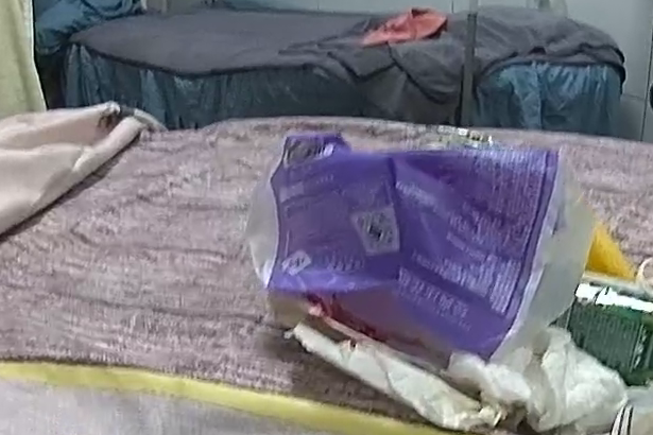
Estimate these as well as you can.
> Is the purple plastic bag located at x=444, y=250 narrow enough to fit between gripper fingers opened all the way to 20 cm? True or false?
true
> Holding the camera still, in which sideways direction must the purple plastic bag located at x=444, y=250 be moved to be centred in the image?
left
